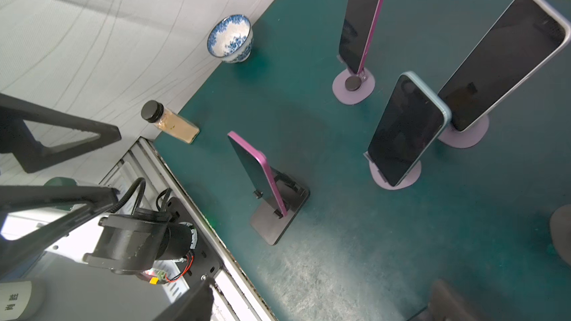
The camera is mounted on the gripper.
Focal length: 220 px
(1) Which word, right or left, makes 'the phone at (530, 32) is not to the ___ of the gripper' false from the camera's view?
Solution: right
(2) For someone facing the lens head-on, which arm, left or right, would have to reach across their body to touch the phone?
Solution: right
